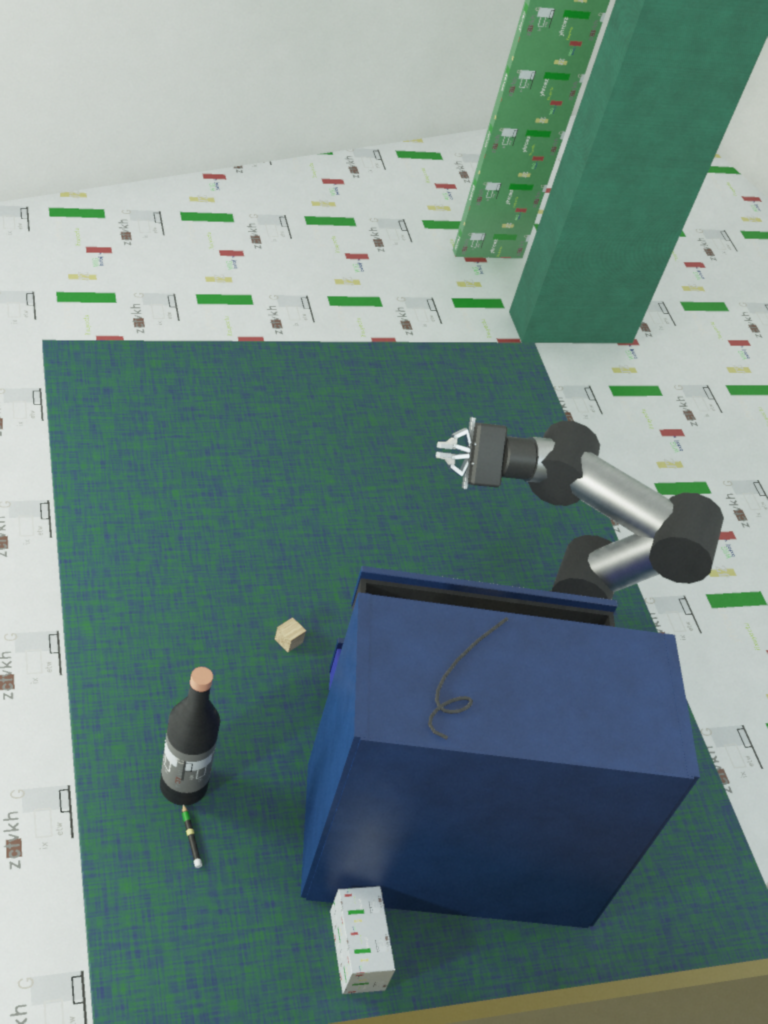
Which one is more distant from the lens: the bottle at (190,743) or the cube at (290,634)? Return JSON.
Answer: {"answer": "cube"}
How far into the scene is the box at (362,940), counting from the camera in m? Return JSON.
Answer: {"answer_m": 1.89}
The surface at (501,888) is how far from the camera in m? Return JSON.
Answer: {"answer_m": 1.96}
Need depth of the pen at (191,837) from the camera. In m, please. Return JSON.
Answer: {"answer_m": 2.02}
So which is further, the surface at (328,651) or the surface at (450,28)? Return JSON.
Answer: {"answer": "surface at (450,28)"}
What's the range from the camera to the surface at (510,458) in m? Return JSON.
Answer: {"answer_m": 2.27}
